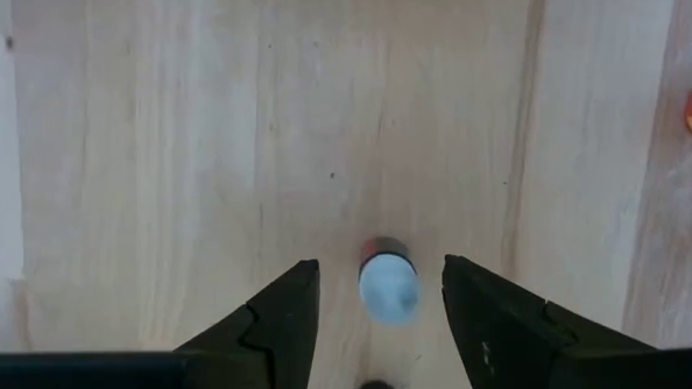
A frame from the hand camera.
What depth would a depth sensor at the camera report for point x=524, y=213?
Answer: About 13.7 cm from the camera.
Depth-wise, the small food coloring bottle at x=388, y=287 or point x=510, y=250: which comes first?
Answer: The small food coloring bottle at x=388, y=287 is closer.
Next, the distance between point x=298, y=86 and the small food coloring bottle at x=388, y=287.
Answer: I'd say 7.7 cm.
What is the Euclidean distance between point x=256, y=277 and point x=524, y=213?
Answer: Roughly 10.3 cm.
Under 8.6 cm from the camera, point x=397, y=96?
Answer: no
Say the depth of point x=12, y=285.
Answer: Around 14.9 cm.
How far is point x=115, y=169 from me, looking through this camera?
Answer: Roughly 14.3 cm from the viewpoint.
Need depth of point x=256, y=277 from the camera.
Answer: Close to 14.4 cm.
